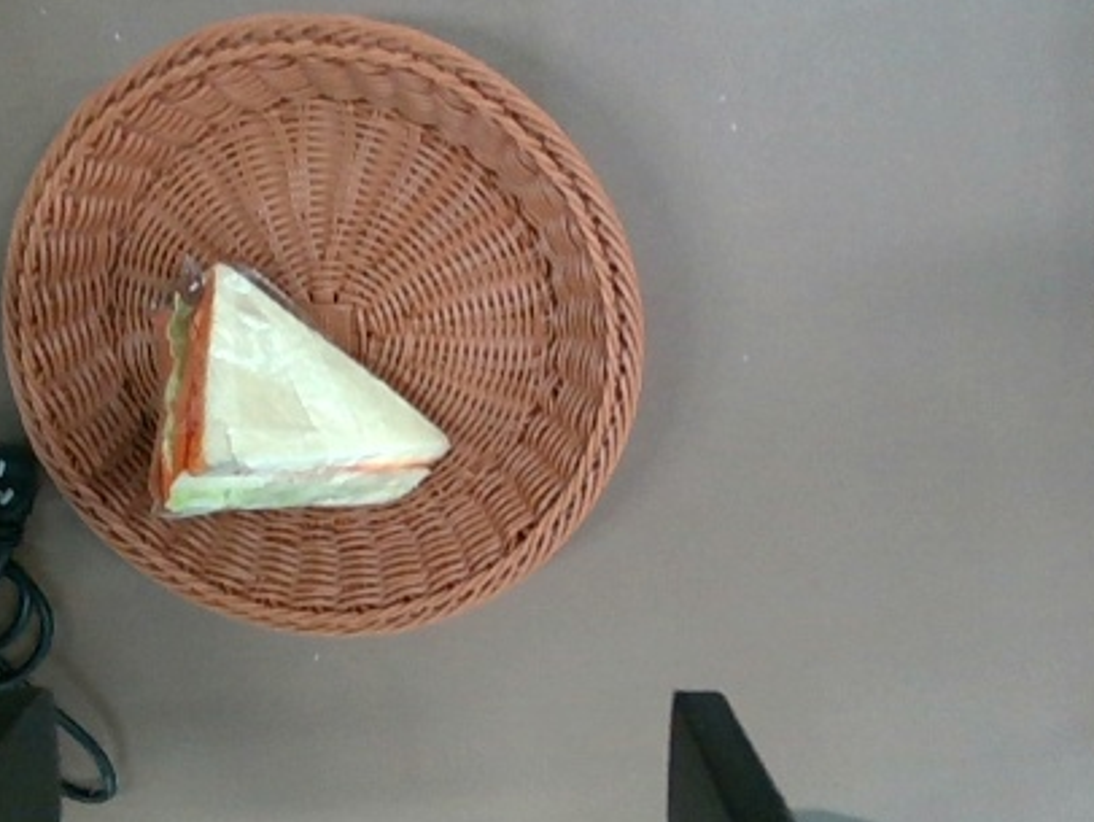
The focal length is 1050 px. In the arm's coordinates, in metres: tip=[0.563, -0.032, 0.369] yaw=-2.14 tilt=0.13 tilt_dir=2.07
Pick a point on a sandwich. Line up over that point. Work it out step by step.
Sandwich: pixel (286, 419)
Going straight down, the gripper lands at: (465, 277)
Error right in the picture ≈ -0.073 m
Error up in the picture ≈ -0.047 m
Picture right, in the arm's axes = (cos(yaw), sin(yaw)) = (cos(-2.14), sin(-2.14)) = (-0.539, -0.842)
Picture up, in the arm's axes = (-sin(yaw), cos(yaw)) = (0.842, -0.539)
Move = error right · picture right + error up · picture up = -0.073 · (-0.539, -0.842) + (-0.047) · (0.842, -0.539) = (0.000, 0.087) m
New position = tip + move = (0.563, -0.032) + (0.000, 0.087) = (0.563, 0.055) m
Distance to move = √(0.000² + 0.087²) = 0.087 m
Lined up before moving (within 0.02 m)? 0.087 ≥ 0.02, so no
